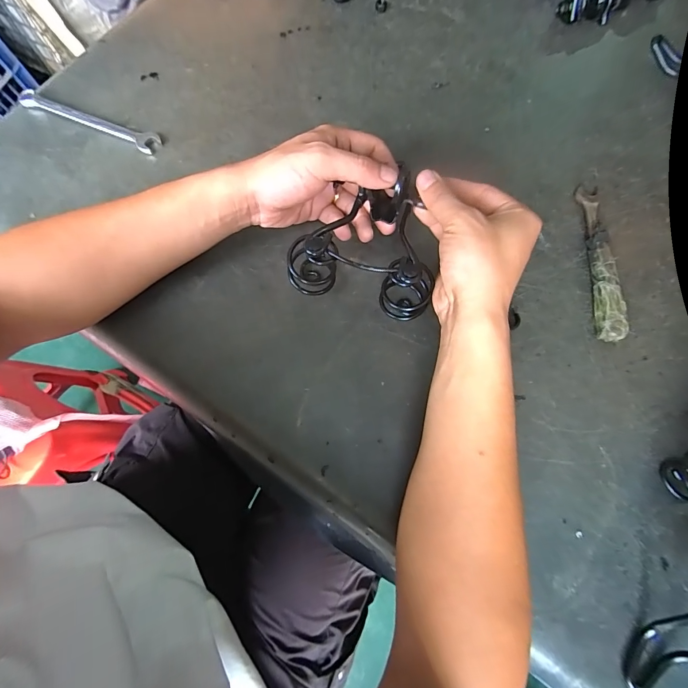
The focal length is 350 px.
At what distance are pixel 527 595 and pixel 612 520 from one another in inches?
5.26

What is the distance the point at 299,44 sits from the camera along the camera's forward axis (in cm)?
43.2

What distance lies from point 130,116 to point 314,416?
395 mm

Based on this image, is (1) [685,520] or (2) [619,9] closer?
(1) [685,520]

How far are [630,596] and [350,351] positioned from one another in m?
0.295

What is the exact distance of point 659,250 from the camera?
0.356m

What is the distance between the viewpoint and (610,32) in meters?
0.434

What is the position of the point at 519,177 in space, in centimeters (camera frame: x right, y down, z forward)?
(19.2, -18.2, 38.3)

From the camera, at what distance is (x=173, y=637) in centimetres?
32.8

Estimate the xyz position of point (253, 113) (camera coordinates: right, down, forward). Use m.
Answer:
(-0.104, -0.266, 0.403)

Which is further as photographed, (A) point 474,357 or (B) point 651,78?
(B) point 651,78

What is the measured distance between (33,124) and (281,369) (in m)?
0.405

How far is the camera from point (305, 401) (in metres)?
0.317

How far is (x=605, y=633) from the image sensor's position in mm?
266

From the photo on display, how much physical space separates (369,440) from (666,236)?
0.368 m

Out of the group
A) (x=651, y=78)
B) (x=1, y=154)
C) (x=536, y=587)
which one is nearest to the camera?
(x=536, y=587)

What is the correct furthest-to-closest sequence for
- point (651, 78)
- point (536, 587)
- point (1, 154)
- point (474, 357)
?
point (651, 78), point (1, 154), point (536, 587), point (474, 357)

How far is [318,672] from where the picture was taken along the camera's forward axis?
387 millimetres

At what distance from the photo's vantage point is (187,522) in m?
0.408

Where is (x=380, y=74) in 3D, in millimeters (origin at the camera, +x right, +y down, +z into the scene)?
(44, -320, 416)

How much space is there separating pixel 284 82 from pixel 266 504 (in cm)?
50.1

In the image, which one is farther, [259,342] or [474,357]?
[259,342]

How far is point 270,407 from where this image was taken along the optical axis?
31.5 cm
